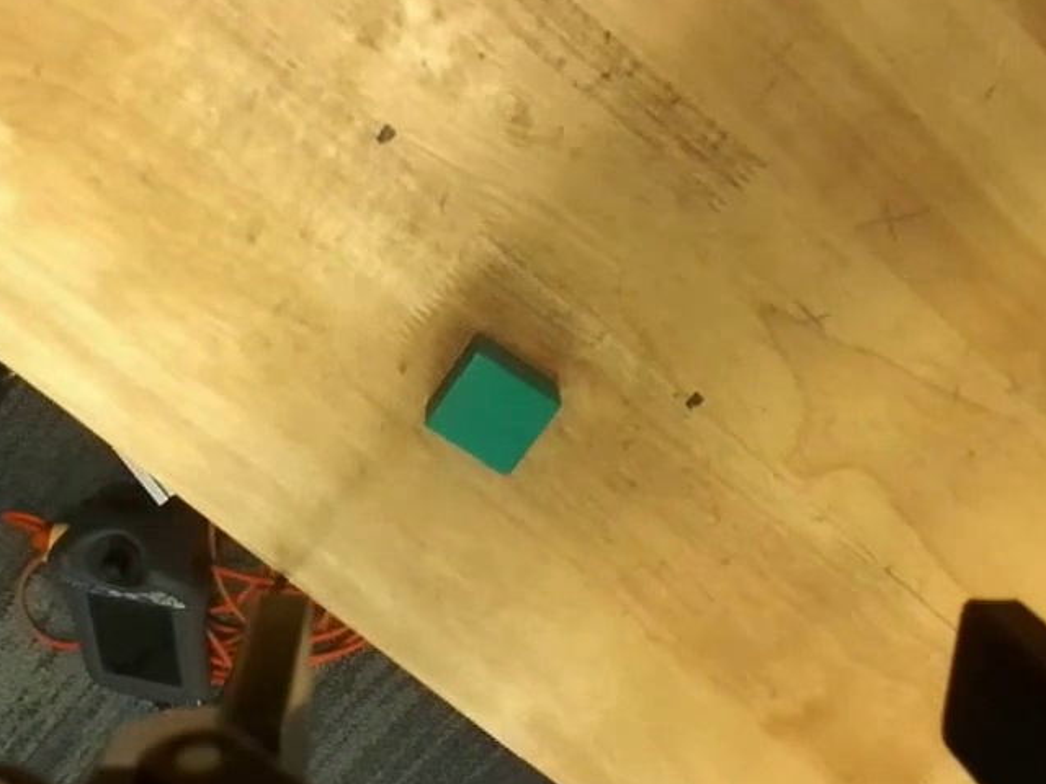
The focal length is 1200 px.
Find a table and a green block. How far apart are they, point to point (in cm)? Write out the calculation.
Table: at (929, 425), depth ≈ 41.5 cm
Green block: at (491, 410), depth ≈ 39.5 cm
Offset across the image ≈ 15.3 cm
Depth offset = 41.5 − 39.5 = 2.0 cm
Total distance = √(offset across the image² + depth offset²) = √(15.3² + 2.0²) = 15.4 cm
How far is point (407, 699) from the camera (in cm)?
144.6
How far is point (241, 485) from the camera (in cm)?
43.8
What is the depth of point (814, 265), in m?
0.397
